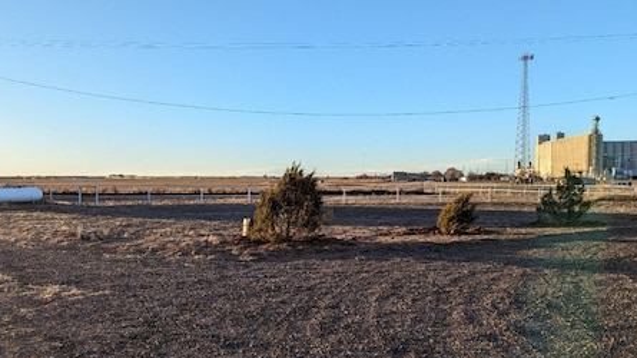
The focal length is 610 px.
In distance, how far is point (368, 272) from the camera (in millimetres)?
11076

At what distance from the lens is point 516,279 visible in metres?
10.2

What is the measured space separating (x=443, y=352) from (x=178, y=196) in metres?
48.1

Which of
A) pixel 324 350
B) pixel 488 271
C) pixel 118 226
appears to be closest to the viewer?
pixel 324 350

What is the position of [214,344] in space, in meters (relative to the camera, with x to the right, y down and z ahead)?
(-1.09, 1.72, 6.29)

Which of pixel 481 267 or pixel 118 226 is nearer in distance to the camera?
pixel 481 267

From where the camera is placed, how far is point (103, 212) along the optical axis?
30169mm

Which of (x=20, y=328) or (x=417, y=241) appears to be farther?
(x=417, y=241)

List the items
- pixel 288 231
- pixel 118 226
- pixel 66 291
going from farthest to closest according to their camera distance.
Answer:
pixel 118 226 > pixel 288 231 > pixel 66 291

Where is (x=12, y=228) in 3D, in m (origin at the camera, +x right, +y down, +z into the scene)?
(-10.83, 1.75, 21.43)

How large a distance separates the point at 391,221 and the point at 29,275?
16.0m

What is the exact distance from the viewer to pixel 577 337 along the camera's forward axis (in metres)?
6.61

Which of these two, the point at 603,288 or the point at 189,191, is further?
the point at 189,191

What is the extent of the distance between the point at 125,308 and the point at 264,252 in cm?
603

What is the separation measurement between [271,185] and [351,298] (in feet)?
26.0

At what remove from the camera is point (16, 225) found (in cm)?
2257

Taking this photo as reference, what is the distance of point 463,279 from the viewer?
402 inches

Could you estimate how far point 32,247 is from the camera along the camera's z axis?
15694mm

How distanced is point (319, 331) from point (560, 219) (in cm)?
1634

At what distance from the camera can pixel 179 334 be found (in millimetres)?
6695

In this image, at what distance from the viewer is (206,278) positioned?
10523mm

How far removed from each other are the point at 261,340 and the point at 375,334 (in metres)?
1.27

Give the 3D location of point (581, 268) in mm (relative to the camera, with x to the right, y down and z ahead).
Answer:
(4893, 1668, 11389)
